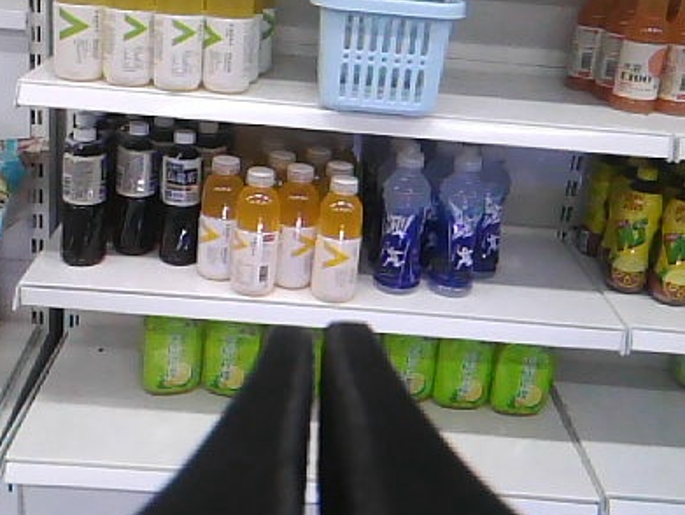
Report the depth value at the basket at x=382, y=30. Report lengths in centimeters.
Maybe 106.7 cm.

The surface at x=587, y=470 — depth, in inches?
It's 55.4 in away.

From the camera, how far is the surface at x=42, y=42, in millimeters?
Approximately 1381 mm.

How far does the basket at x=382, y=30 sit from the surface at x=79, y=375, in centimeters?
80.2 cm

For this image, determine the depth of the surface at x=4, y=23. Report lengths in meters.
Maybe 1.383 m.

